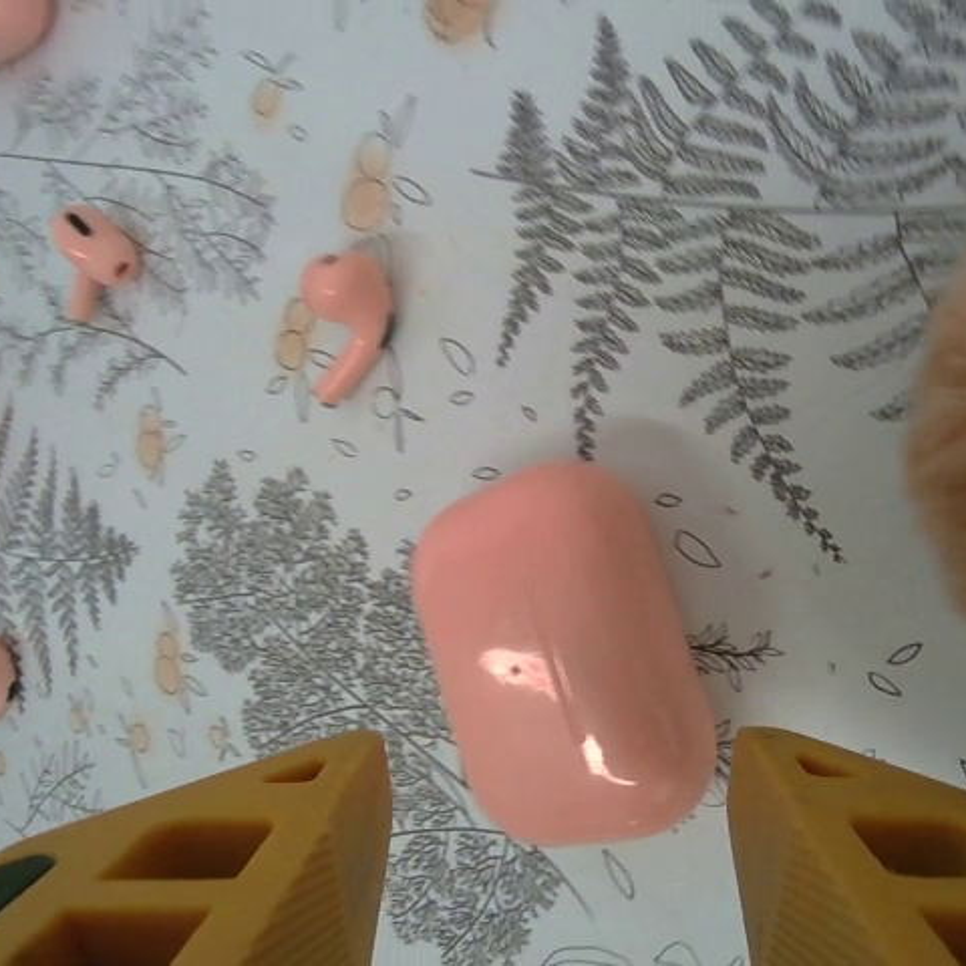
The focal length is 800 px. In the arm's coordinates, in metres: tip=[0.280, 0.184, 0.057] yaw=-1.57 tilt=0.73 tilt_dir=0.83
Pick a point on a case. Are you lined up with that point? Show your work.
Case: at (564, 645)
Spot straight below the gripper: (654, 718)
Gap right in the picture ≈ -0.014 m
Gap up in the picture ≈ 0.010 m
Picture right, in the arm's axes = (cos(yaw), sin(yaw)) = (cos(-1.57), sin(-1.57)) = (0.001, -1.000)
Picture up, in the arm's axes = (-sin(yaw), cos(yaw)) = (1.000, 0.001)
Move = gap right · picture right + gap up · picture up = -0.014 · (0.001, -1.000) + 0.010 · (1.000, 0.001) = (0.010, 0.014) m
New position = tip + move = (0.280, 0.184) + (0.010, 0.014) = (0.290, 0.198) m
Length of the move = √(0.010² + 0.014²) = 0.017 m
Lined up (within 0.02 m)? 0.017 < 0.02, so yes
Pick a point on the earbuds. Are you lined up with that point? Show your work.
Earbuds: at (341, 314)
Spot straight below the gripper: (654, 718)
Gap right in the picture ≈ -0.069 m
Gap up in the picture ≈ 0.067 m
Picture right, in the arm's axes = (cos(yaw), sin(yaw)) = (cos(-1.57), sin(-1.57)) = (0.001, -1.000)
Picture up, in the arm's axes = (-sin(yaw), cos(yaw)) = (1.000, 0.001)
Move = gap right · picture right + gap up · picture up = -0.069 · (0.001, -1.000) + 0.067 · (1.000, 0.001) = (0.067, 0.069) m
New position = tip + move = (0.280, 0.184) + (0.067, 0.069) = (0.347, 0.253) m
Length of the move = √(0.067² + 0.069²) = 0.096 m
Lined up (within 0.02 m)? 0.096 ≥ 0.02, so no
